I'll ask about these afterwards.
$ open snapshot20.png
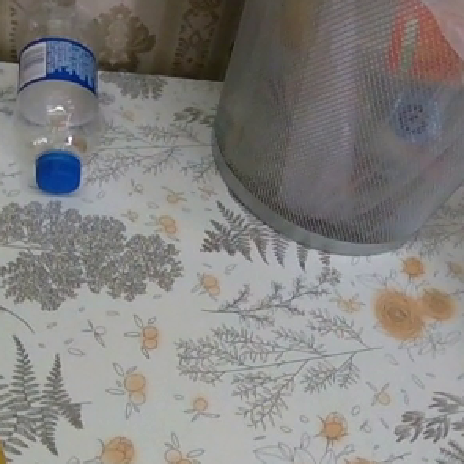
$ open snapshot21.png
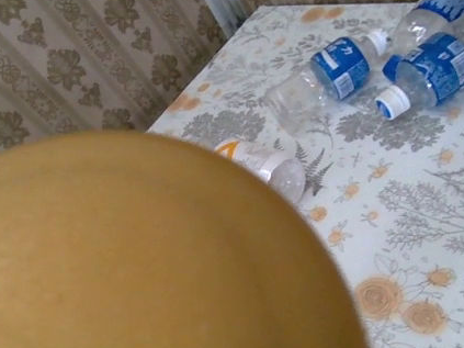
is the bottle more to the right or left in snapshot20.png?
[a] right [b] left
b
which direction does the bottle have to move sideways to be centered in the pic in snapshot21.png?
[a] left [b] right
a
